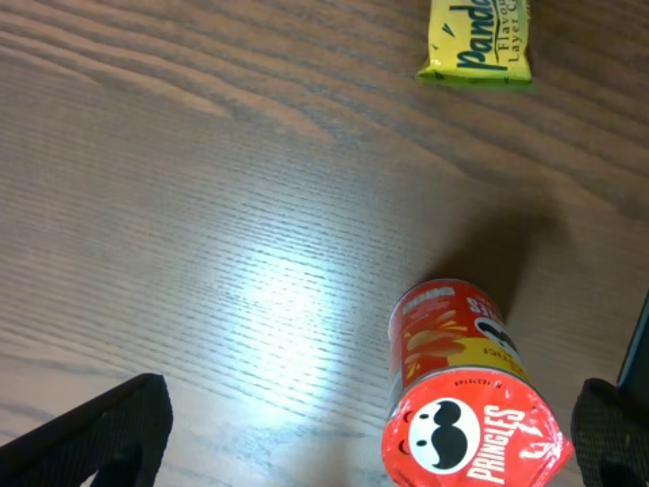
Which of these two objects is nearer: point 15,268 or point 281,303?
point 281,303

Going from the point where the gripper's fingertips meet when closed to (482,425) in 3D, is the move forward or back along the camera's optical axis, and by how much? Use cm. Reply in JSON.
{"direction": "forward", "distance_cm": 7.3}

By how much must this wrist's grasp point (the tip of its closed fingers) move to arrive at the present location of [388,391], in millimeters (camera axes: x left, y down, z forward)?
(-33, 62, 187)

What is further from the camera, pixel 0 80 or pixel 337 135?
pixel 0 80

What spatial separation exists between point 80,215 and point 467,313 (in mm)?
234

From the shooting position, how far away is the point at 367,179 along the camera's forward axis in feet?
0.805

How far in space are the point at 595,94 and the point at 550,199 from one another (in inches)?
2.29

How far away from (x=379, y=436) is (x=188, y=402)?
0.431 feet

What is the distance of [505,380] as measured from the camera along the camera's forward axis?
158 millimetres

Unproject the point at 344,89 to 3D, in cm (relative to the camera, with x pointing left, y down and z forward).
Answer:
(-1.1, -8.2, 23.4)

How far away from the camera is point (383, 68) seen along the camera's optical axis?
0.748 ft

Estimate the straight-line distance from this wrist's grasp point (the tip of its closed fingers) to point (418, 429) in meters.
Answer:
0.092

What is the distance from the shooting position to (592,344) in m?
0.250

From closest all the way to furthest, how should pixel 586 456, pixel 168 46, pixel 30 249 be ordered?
pixel 586 456 < pixel 168 46 < pixel 30 249

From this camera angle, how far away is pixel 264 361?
0.290 metres

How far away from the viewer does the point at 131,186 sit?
0.270 m

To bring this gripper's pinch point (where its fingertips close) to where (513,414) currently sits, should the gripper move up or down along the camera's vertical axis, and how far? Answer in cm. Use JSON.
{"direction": "down", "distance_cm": 3.3}

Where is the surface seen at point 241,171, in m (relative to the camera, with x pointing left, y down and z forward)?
(0.047, -0.041, 0.256)

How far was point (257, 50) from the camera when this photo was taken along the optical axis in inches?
9.31

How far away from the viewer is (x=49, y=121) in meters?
0.267

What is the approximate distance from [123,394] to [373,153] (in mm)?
186

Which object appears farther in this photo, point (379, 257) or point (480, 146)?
point (379, 257)

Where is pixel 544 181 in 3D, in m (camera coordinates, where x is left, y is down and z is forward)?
(-0.120, -0.034, 0.229)

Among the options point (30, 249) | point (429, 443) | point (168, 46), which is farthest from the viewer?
point (30, 249)

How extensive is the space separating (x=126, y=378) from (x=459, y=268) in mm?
233

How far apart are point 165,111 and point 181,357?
0.155 m

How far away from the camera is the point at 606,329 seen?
246 mm
